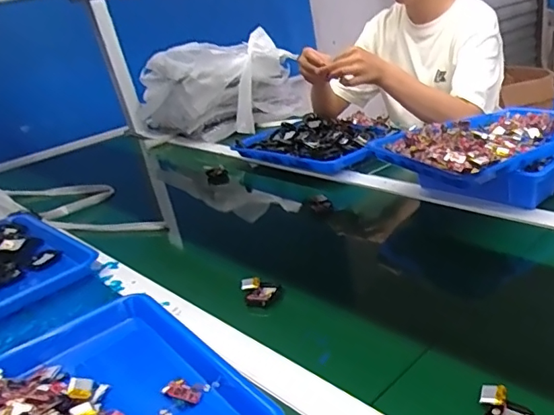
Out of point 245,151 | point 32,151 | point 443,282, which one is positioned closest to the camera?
point 443,282

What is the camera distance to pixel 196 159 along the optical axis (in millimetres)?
1440

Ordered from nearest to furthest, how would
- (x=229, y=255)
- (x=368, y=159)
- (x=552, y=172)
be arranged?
(x=552, y=172) → (x=368, y=159) → (x=229, y=255)

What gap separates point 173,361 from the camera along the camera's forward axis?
66.1 cm

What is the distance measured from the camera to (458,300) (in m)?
0.751

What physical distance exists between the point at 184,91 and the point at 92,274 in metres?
0.644

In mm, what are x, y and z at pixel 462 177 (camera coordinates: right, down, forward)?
(248, -40, 638)

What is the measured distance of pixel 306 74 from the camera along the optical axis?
1.049 metres

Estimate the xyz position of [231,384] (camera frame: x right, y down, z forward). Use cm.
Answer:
(-4.1, 17.4, 50.6)

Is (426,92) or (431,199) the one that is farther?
(426,92)

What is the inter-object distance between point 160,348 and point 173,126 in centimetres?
86.7

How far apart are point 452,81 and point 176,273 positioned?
3.786 feet

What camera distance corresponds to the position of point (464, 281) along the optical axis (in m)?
0.750

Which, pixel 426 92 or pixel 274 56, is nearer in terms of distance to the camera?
pixel 426 92

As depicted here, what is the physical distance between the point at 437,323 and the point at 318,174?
363mm

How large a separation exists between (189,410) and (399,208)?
2.537 feet

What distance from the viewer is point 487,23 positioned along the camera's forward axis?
103.3 centimetres

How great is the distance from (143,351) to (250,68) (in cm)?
79.6

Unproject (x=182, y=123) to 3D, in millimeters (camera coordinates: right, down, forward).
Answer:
(-223, -211, 1376)

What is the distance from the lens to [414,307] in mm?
823

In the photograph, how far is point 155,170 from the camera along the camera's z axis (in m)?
1.508

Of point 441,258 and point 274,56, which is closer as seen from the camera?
point 441,258

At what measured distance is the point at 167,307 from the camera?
65.9 cm
